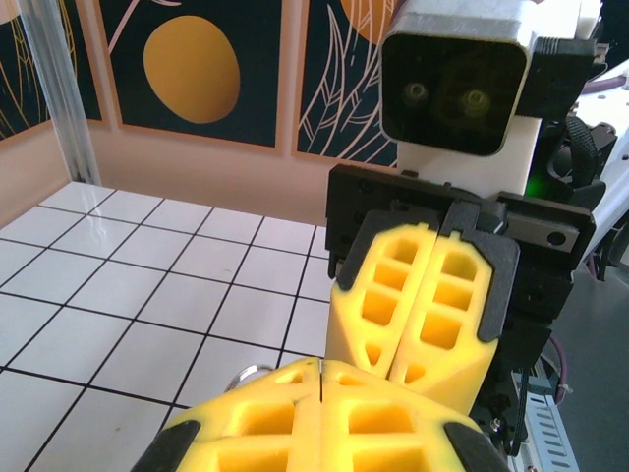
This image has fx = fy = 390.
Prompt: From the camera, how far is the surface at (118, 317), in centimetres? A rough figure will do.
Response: Around 51 cm.

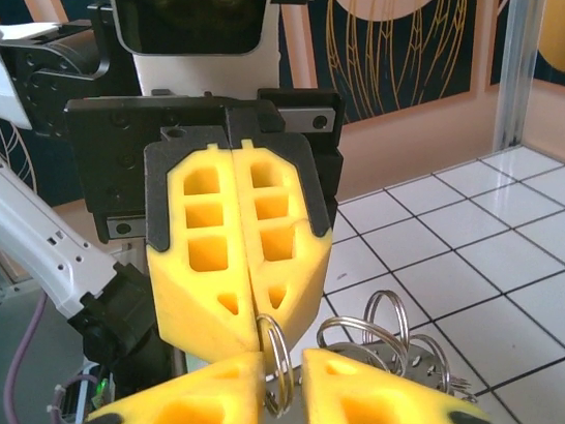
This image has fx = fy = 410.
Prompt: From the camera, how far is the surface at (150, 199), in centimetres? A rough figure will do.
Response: Around 11 cm.

